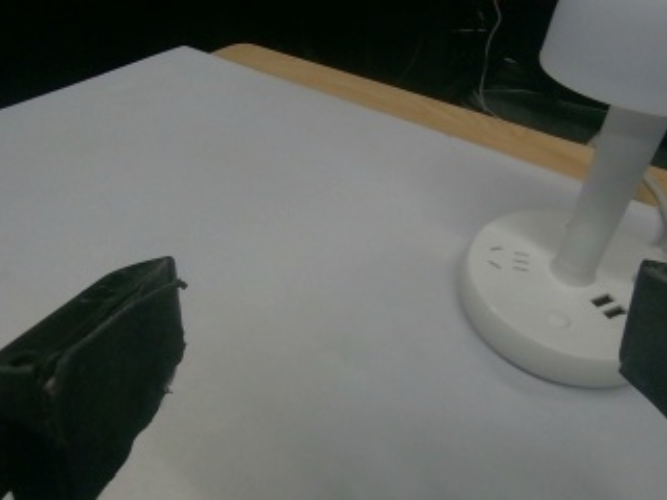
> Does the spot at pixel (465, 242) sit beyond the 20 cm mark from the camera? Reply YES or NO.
YES.
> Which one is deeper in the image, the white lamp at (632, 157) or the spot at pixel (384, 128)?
spot at pixel (384, 128)
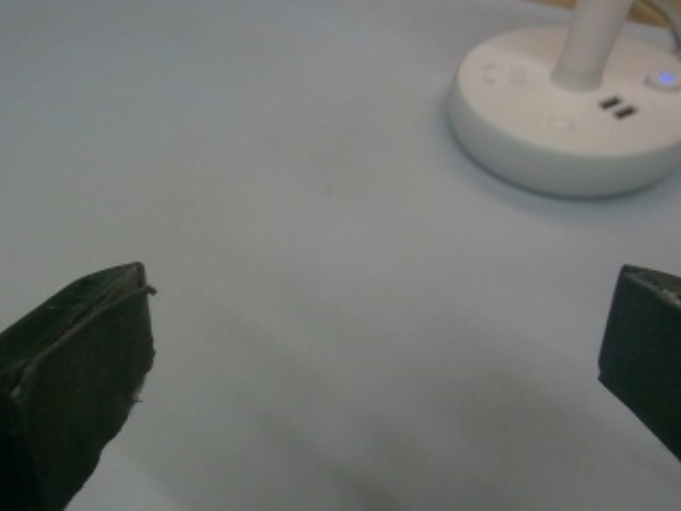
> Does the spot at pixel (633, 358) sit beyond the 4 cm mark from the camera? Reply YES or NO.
YES.
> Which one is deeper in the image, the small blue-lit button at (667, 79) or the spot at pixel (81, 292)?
small blue-lit button at (667, 79)
